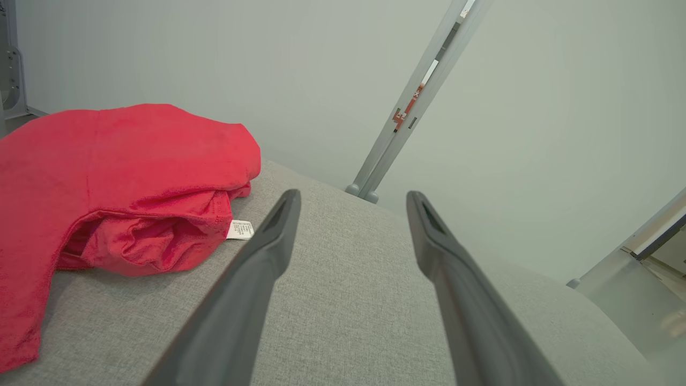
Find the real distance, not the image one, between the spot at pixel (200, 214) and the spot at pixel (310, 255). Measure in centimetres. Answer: It's about 13.1 cm.
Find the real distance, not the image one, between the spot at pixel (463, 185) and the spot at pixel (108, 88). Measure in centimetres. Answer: It's about 104.0 cm.
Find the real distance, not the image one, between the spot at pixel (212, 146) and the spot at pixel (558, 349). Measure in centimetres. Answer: It's about 53.8 cm.
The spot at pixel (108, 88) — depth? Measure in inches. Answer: The camera is 26.2 in from the spot at pixel (108, 88).
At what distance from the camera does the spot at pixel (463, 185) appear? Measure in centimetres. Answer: Roughly 80.3 cm from the viewpoint.
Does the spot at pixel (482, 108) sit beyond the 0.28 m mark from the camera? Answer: yes
